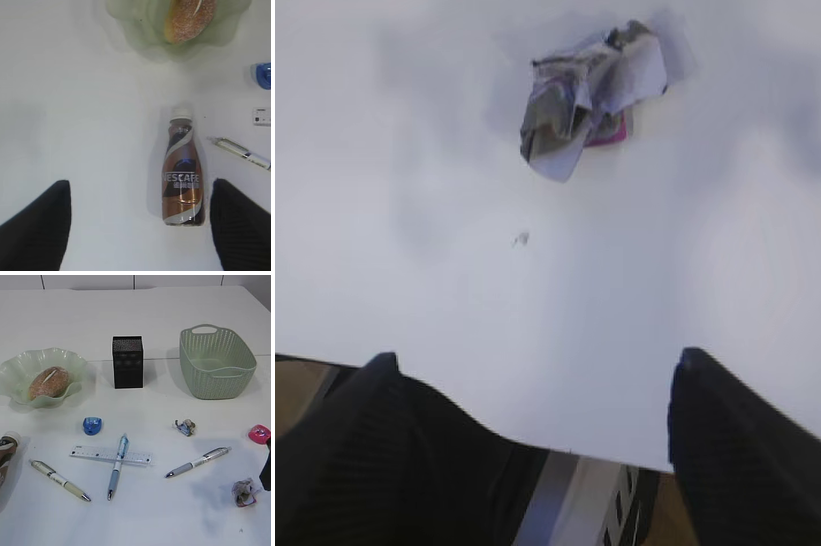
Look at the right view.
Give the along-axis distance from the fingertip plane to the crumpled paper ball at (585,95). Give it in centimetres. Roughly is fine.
9 cm.
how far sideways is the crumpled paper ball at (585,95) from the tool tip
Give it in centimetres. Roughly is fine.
Right: 2 cm.
